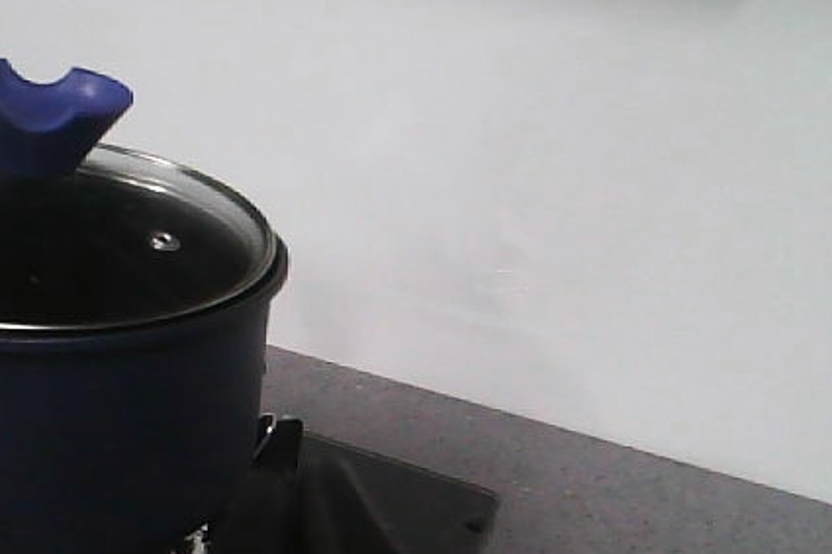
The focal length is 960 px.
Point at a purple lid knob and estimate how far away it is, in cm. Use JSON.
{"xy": [34, 130], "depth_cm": 29.6}
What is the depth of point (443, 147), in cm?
52.8
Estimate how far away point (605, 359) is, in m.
0.527
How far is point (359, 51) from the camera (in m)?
0.532
